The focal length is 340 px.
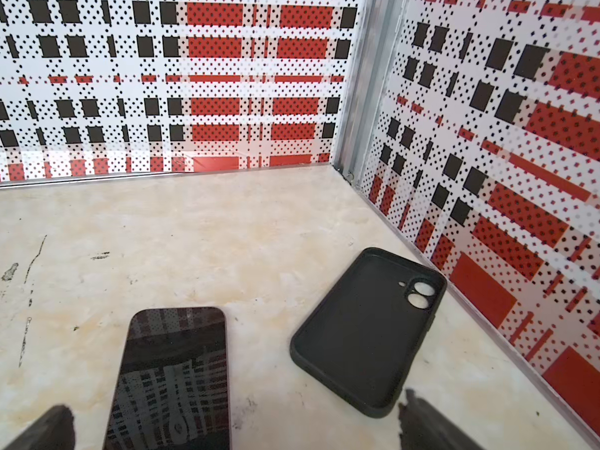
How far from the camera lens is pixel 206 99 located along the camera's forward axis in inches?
17.43

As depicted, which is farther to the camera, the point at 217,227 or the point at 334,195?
the point at 334,195

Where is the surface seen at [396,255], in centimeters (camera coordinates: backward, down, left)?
(-33.0, 2.7, -8.4)

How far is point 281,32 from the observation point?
432 mm

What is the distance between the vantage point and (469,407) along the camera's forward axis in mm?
236

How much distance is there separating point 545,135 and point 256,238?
0.247 meters

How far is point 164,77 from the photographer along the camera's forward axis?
1.352 feet

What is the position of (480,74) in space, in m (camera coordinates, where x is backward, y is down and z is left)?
(-0.348, -0.128, -0.158)

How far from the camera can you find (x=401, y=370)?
240 millimetres

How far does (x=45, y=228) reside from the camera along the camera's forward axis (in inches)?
11.89

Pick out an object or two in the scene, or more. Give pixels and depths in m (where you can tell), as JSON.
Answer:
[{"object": "empty black rubbery phone case", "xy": [369, 333], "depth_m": 0.261}, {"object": "slim black glass-fronted phone", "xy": [163, 429]}]

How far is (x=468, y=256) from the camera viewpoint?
0.379 meters

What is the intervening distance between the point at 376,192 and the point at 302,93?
0.552 ft

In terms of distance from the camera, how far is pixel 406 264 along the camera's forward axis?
1.070ft

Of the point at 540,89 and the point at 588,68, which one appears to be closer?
the point at 588,68

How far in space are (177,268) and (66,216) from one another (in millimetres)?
150

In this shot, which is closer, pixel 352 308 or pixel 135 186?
pixel 352 308

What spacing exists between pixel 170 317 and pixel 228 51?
1.076 ft
